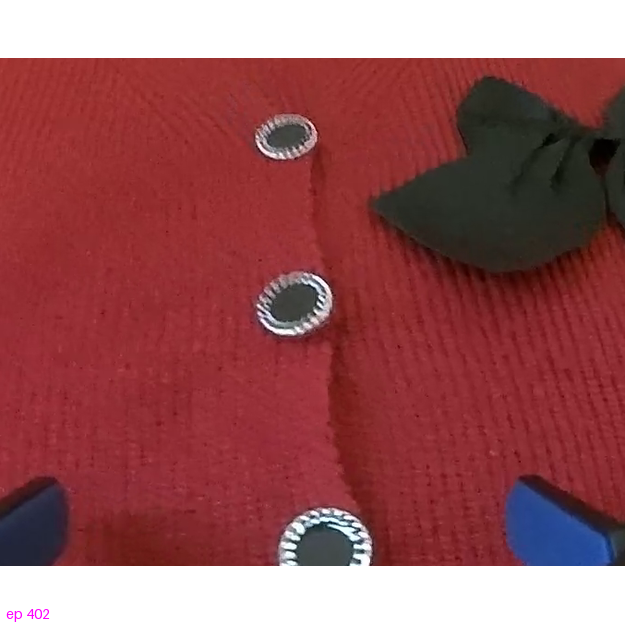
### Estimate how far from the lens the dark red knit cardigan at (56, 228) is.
8.3 inches

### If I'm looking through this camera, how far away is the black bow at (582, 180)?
9.3 inches

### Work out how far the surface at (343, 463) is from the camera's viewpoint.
6.8 inches

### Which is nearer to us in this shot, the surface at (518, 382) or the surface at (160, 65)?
the surface at (518, 382)

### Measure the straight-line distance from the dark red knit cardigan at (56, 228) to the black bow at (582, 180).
7.2 inches

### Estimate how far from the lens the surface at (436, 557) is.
6.3 inches

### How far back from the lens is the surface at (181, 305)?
7.8 inches

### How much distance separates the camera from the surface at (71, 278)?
7.9 inches

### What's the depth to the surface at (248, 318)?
7.7 inches

